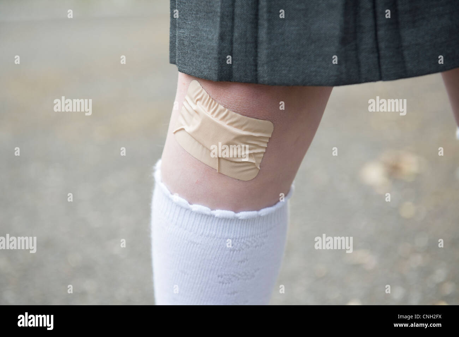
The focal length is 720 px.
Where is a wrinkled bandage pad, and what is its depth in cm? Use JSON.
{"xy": [221, 136], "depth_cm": 48.4}
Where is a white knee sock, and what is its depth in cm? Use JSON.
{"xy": [215, 251], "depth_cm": 50.4}
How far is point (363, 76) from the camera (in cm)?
47.2
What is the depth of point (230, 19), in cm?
46.3
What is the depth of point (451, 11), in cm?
47.3
